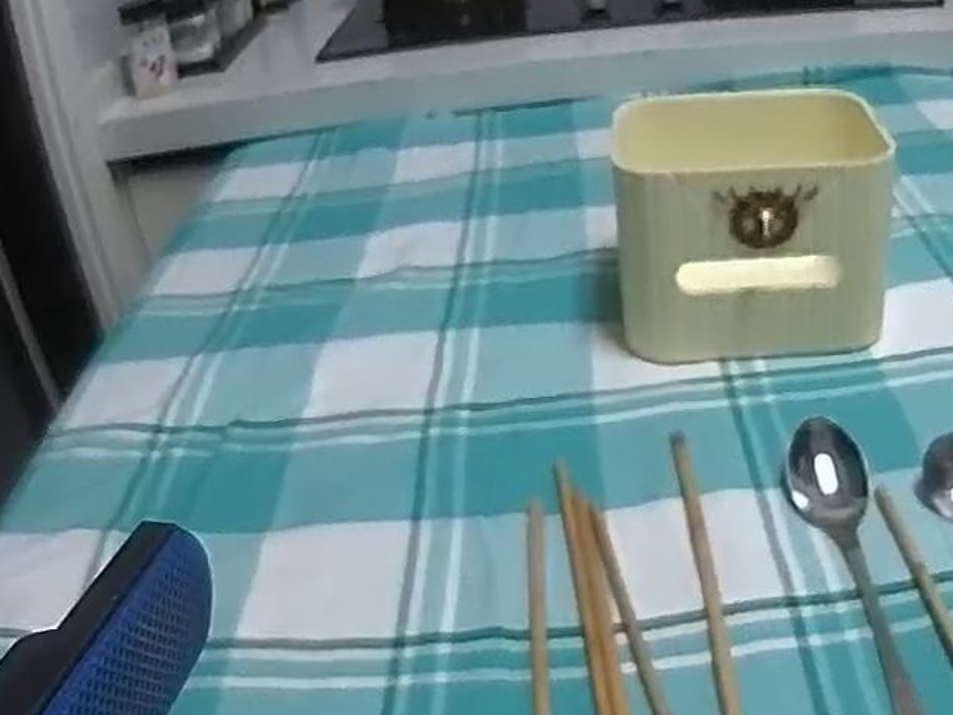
(1) To push the pale yellow square plastic holder at <754, 208> off the farther of the photo's left and right edges, which side of it do I poke, left or right?
Solution: right
(2) Which side border of the image, right or left, has more space between it and the pale yellow square plastic holder at <754, 208>?
Solution: left
